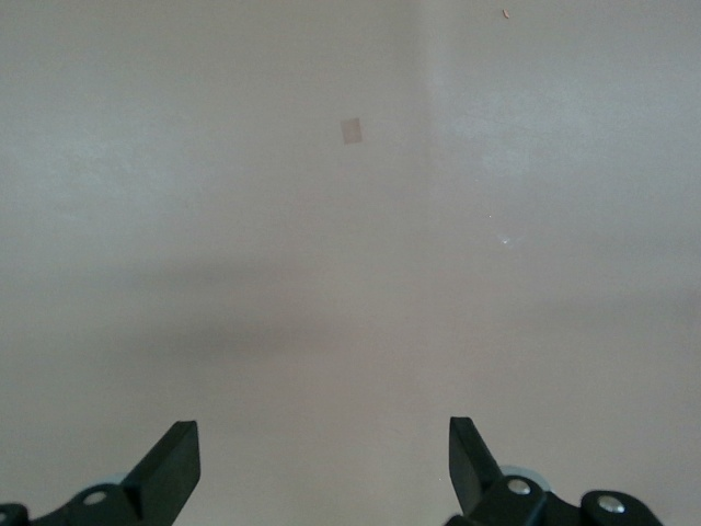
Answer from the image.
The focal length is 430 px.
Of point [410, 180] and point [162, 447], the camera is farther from point [410, 180].
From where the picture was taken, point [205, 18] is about 513 mm away.
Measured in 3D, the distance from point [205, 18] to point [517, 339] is 576 mm.
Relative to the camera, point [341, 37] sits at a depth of 515 mm.
